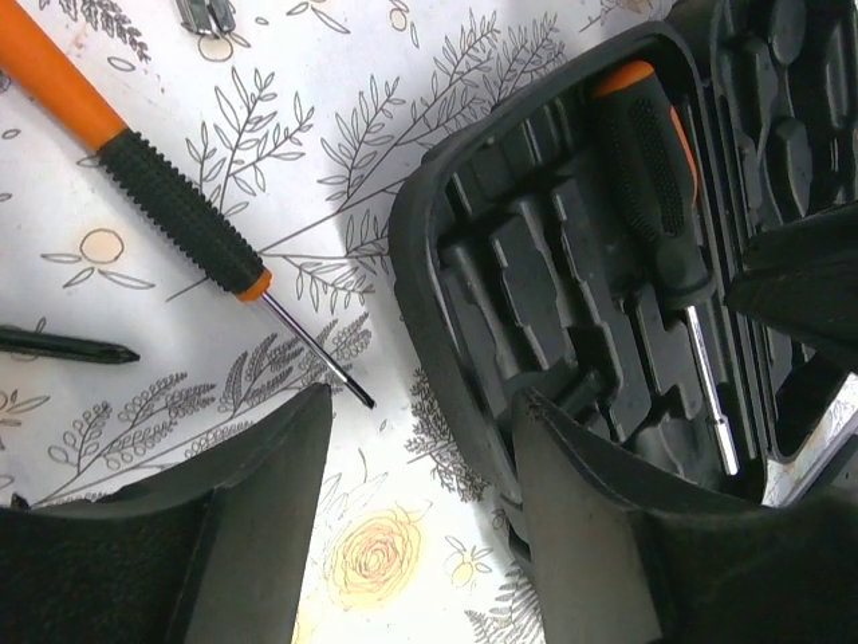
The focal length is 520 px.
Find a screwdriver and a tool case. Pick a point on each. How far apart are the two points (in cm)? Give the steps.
Screwdriver: at (34, 61), depth ≈ 10.3 cm
Tool case: at (526, 289), depth ≈ 16.3 cm
Difference in the image plane ≈ 11.6 cm
Depth difference = 16.3 - 10.3 = 6.0 cm
Distance = sqrt(difference in the image plane^2 + depth difference^2) = sqrt(11.6^2 + 6.0^2) = 13.1 cm
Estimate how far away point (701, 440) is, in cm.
24.3
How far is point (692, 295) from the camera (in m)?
0.21
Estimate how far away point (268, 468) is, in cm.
9.1
